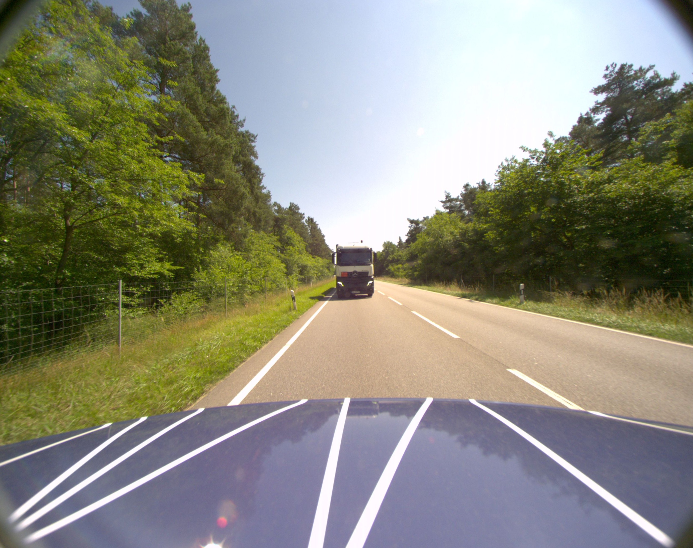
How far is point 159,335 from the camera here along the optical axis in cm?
793

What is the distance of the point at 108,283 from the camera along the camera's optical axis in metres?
8.36

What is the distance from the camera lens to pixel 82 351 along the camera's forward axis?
7.19 m

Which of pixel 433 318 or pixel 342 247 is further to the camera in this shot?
pixel 342 247

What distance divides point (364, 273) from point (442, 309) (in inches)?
277

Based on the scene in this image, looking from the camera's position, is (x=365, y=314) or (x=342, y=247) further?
(x=342, y=247)

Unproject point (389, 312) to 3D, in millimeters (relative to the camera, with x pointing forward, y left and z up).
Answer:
(10297, -1744, -1532)

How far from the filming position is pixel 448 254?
2864 centimetres

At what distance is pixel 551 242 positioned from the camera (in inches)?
750

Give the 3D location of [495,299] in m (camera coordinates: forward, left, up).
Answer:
(13.04, -7.90, -1.24)

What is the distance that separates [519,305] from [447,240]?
62.7ft

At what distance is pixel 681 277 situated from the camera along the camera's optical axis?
11816 mm

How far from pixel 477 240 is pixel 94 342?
91.8 ft

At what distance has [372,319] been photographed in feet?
29.2

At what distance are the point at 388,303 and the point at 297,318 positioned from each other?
5.75 meters

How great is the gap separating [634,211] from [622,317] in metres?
7.11

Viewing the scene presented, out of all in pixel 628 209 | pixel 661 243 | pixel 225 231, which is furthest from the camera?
pixel 225 231

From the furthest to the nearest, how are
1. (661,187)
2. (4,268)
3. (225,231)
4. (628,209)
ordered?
(225,231), (628,209), (661,187), (4,268)

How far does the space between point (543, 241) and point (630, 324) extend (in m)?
14.9

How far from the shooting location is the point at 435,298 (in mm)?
15246

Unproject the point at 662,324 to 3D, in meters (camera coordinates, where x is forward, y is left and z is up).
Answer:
(6.86, -8.88, -1.34)

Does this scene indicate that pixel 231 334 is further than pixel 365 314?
No

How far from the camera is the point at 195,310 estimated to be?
36.4ft
